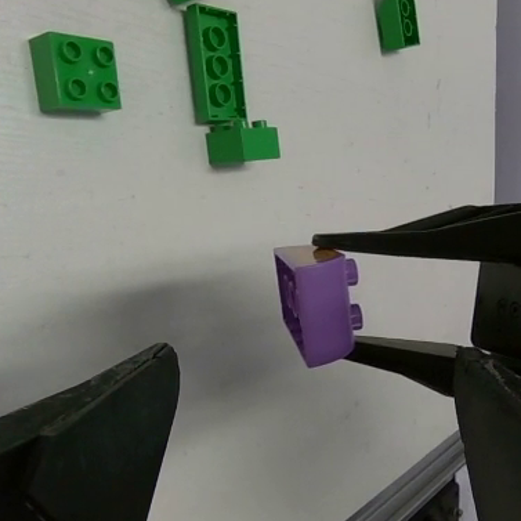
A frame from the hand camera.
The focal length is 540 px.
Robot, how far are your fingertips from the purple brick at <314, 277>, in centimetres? approx. 2.7 cm
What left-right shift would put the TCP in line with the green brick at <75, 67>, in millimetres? 114 mm left
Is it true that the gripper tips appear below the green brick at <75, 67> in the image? yes
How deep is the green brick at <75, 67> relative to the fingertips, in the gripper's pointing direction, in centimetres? approx. 15.5 cm
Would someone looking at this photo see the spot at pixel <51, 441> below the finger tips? yes
